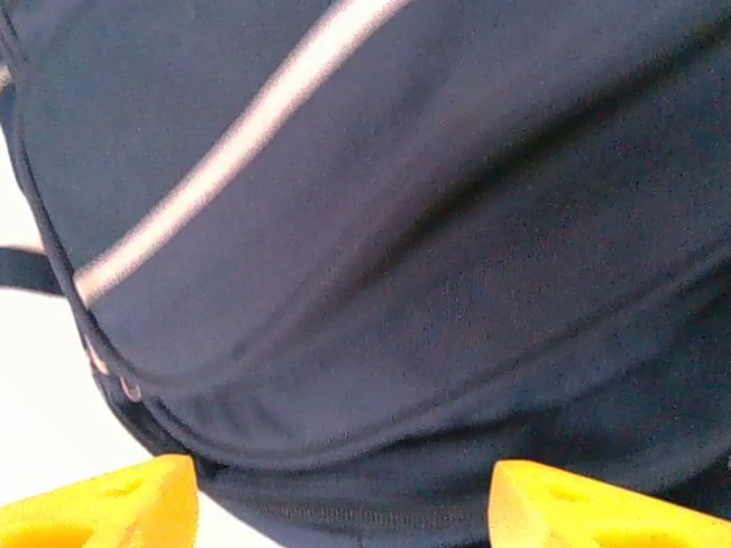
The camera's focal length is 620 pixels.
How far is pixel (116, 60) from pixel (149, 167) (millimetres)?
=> Approximately 47mm.
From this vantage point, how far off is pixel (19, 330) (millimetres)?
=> Approximately 335mm.
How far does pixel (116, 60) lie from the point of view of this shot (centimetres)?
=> Approximately 21.3cm.
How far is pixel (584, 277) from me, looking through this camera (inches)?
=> Approximately 6.5in.
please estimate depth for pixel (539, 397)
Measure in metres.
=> Approximately 0.170m.
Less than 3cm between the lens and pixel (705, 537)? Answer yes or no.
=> No.
